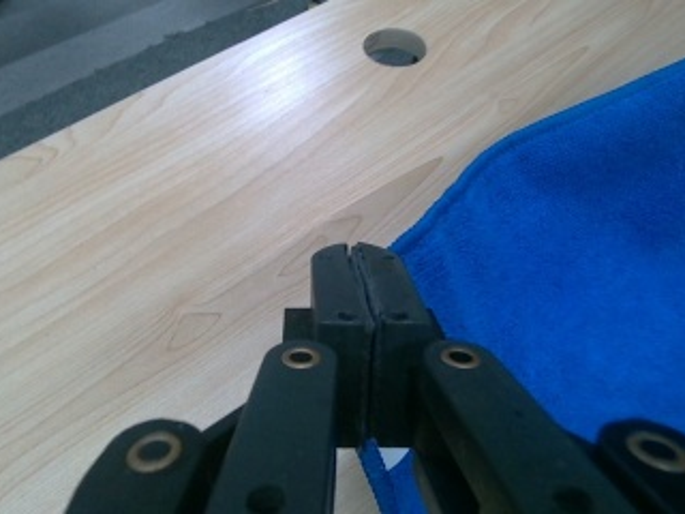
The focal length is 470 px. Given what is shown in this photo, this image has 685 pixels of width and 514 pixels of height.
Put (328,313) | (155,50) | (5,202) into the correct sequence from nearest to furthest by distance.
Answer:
(328,313) < (5,202) < (155,50)

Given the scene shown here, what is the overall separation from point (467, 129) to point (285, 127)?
4.84 inches

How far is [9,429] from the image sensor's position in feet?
0.664

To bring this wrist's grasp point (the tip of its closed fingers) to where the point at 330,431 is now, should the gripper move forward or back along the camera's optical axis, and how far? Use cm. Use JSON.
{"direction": "back", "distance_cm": 5.6}

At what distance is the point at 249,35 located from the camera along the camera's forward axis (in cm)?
136.0

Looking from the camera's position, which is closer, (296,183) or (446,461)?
(446,461)

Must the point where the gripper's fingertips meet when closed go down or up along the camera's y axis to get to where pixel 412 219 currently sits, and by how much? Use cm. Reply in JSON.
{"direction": "up", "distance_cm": 2.9}

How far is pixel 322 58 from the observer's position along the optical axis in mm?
356

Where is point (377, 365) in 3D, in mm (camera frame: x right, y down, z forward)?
(6, 19, 82)

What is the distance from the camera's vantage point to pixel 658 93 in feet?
0.708

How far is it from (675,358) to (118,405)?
258 mm

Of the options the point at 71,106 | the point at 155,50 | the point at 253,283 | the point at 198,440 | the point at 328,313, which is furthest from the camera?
the point at 155,50

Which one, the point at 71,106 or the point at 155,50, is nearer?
the point at 71,106

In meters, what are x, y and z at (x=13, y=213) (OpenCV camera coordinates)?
(-0.201, -0.027, 0.267)

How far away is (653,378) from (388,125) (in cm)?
20.7

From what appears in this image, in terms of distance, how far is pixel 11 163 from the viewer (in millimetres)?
287

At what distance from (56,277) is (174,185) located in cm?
8.7

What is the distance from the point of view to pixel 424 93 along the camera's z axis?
33.9 cm

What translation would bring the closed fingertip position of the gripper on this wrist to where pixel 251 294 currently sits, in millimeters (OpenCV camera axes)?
(-49, 13, 133)

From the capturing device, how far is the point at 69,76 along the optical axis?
122.1 cm

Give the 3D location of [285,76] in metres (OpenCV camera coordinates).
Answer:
(-0.043, -0.135, 0.344)

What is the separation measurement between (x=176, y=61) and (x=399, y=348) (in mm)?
1410

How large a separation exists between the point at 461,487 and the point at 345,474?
0.497 feet

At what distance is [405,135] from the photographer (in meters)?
0.315

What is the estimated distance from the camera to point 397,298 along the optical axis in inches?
3.46

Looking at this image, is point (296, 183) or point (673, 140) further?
point (296, 183)

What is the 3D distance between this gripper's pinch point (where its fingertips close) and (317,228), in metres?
0.160
